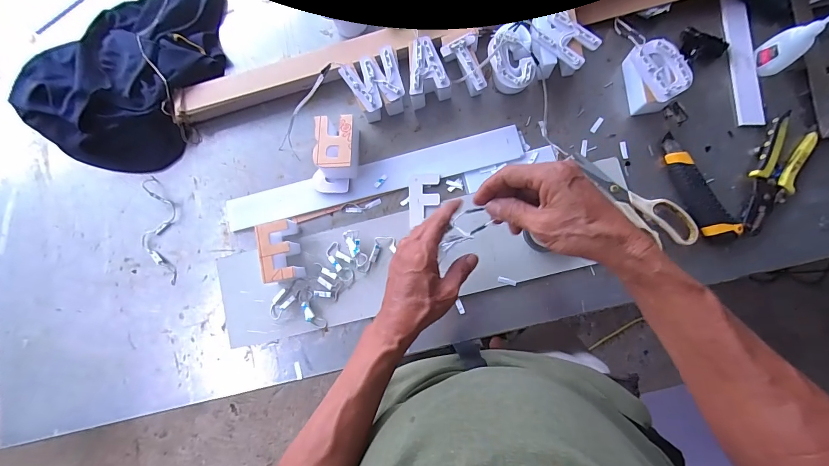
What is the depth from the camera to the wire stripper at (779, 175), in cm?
48.5
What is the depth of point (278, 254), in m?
0.50
